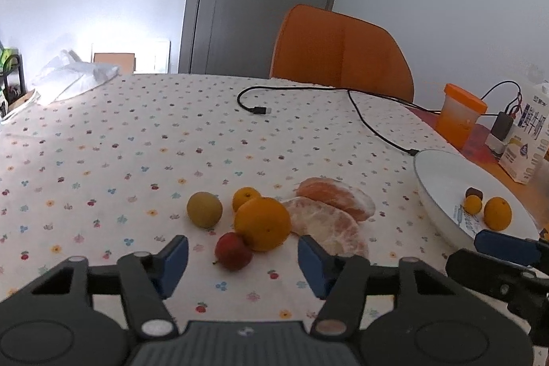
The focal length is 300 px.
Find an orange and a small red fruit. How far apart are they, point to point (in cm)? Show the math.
Orange: at (263, 224), depth ≈ 19.4 cm
Small red fruit: at (233, 251), depth ≈ 18.1 cm
Gap across the image ≈ 2.5 cm
Depth gap = 19.4 - 18.1 = 1.3 cm
Distance = √(gap across the image² + depth gap²) = √(2.5² + 1.3²) = 2.8 cm
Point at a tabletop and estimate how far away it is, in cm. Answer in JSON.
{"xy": [89, 163], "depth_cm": 25.3}
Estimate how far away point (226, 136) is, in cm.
33.7
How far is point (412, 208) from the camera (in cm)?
28.2
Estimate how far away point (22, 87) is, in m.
1.38
